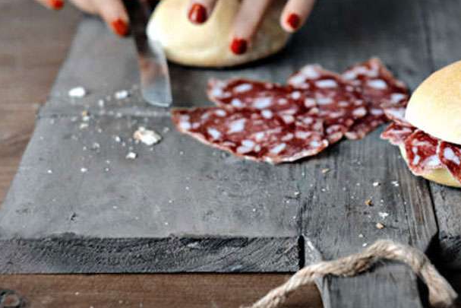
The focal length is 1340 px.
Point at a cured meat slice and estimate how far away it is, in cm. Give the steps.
Pixel: (254, 132)
Endpoints: (173, 120), (326, 143)
Apparent size = √((326 − 173)² + (143 − 120)²) = 155 px
True size ≈ 8.4 cm
Depth = focal length × true size / apparent size = 1340 × 8.4 / 155 = 72.6 cm
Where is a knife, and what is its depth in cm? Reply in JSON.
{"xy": [148, 53], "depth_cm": 79.9}
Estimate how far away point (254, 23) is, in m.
0.779
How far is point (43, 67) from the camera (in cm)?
83.1
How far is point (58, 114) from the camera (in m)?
0.748
